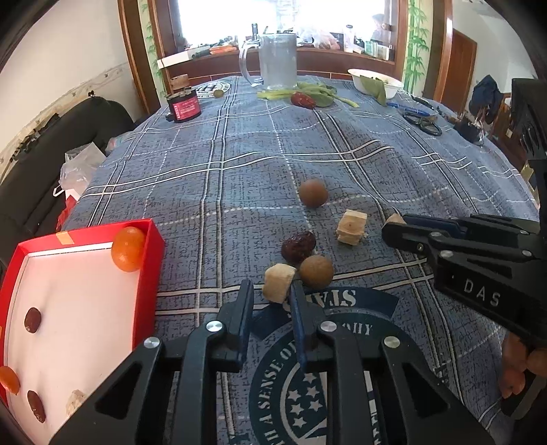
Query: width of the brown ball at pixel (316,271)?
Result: 2.1 cm.
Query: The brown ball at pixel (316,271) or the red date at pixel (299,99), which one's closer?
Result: The brown ball.
